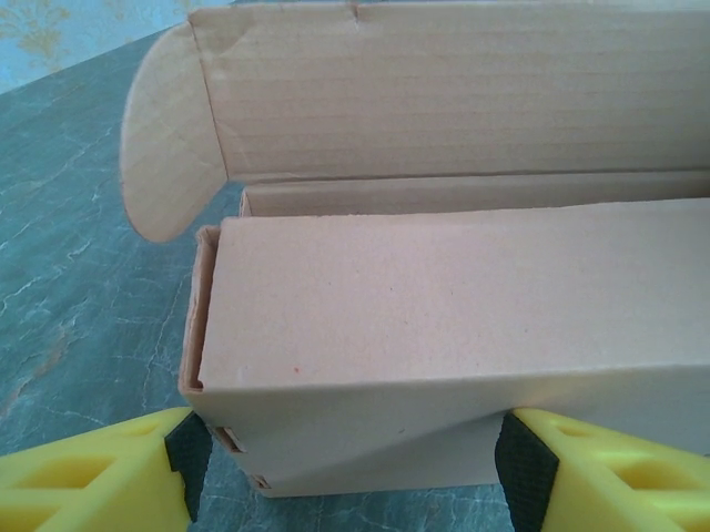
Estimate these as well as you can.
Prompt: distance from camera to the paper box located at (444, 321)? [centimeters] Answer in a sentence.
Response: From where the picture was taken, the paper box located at (444, 321) is about 8.4 cm away.

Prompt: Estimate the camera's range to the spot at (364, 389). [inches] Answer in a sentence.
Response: The camera sees the spot at (364, 389) at a depth of 3.1 in.

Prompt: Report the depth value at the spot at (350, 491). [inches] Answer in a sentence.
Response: The spot at (350, 491) sits 5.9 in from the camera.

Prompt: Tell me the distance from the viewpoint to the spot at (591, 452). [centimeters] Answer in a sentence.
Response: From the lens, the spot at (591, 452) is about 7.0 cm away.

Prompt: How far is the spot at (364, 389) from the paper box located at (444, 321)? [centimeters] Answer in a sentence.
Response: The 3D distance between the spot at (364, 389) and the paper box located at (444, 321) comes to 2.0 cm.

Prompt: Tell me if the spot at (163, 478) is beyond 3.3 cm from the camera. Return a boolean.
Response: True

